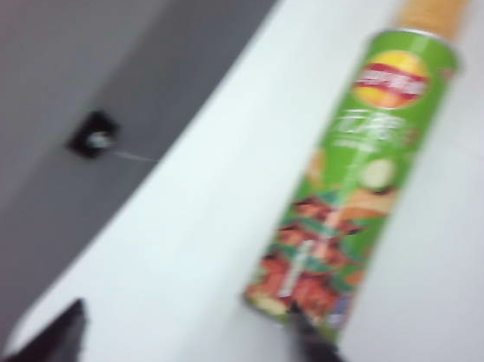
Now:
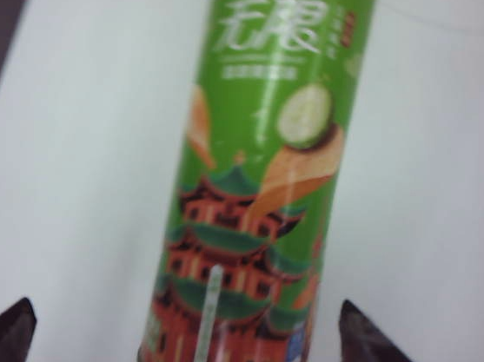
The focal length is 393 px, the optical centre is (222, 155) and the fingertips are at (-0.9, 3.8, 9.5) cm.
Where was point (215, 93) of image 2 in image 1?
[329, 151]
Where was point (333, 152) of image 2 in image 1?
[390, 199]
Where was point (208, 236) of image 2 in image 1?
[306, 224]
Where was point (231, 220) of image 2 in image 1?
[322, 218]
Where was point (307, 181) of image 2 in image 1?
[371, 210]
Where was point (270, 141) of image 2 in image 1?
[355, 181]
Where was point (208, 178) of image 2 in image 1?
[316, 193]
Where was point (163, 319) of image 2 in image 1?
[269, 266]
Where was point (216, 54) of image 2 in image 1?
[332, 132]
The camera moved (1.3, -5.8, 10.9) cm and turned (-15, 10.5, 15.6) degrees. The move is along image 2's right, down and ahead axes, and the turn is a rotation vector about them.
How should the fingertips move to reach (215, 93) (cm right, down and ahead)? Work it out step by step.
In image 1: (329, 151)
Lens distortion: small
With the camera's turn undone = (329, 151) rotated by (15, -10.5, -15.6) degrees = (239, 28)
Parallax in y = 28 - 93 = -65 px
Pixels from centre = 28 - 155 = -127 px
Depth = (focal length * move down - pixels from centre * move ahead) / parallax = (393 * (-5.8) - (-127) * 10.9) / (-65) = (-2279.4 - (-1384.3)) / (-65) = -895.1 / (-65) = 13.8 cm
Right of the camera = (x - centre x) * depth / focal length = (215 - 222) * 13.8 / 393 = -0.2 cm
Down from the camera = (y - centre y) * depth / focal length = (93 - 155) * 13.8 / 393 = -2.2 cm
From the fingertips = (right, down, depth) - fingertips = (-0.2, -2.2, 13.8) - (-0.9, 3.8, 9.5) = (0.7, -6.0, 4.3) cm
Between the fingers? no
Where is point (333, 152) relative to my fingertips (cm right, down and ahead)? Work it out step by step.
In image 1: (390, 199)
Lens distortion: small
With the camera's turn undone = (390, 199) rotated by (15, -10.5, -15.6) degrees = (304, 61)
Parallax in y = 61 - 152 = -91 px
Pixels from centre = 61 - 155 = -94 px
Depth = (focal length * move down - pixels from centre * move ahead) / parallax = (393 * (-5.8) - (-94) * 10.9) / (-91) = (-2279.4 - (-1024.6)) / (-91) = -1254.8 / (-91) = 13.8 cm
Right of the camera = (x - centre x) * depth / focal length = (333 - 222) * 13.8 / 393 = 3.9 cm
Down from the camera = (y - centre y) * depth / focal length = (152 - 155) * 13.8 / 393 = -0.1 cm
From the fingertips = (right, down, depth) - fingertips = (3.9, -0.1, 13.8) - (-0.9, 3.8, 9.5) = (4.8, -3.9, 4.3) cm
Between the fingers? no
